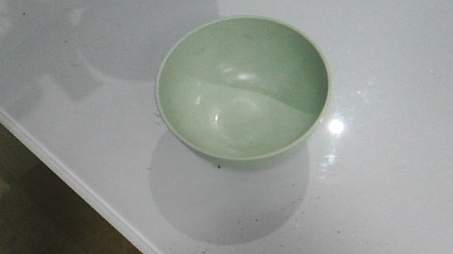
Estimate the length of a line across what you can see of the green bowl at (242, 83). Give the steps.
Actual span ~ 12.8 cm
Edges: (156, 88), (327, 88)
Span in the image = 327 - 156 = 171 px
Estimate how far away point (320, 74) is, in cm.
31.7
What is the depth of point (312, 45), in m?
0.316
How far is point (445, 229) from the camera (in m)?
0.329
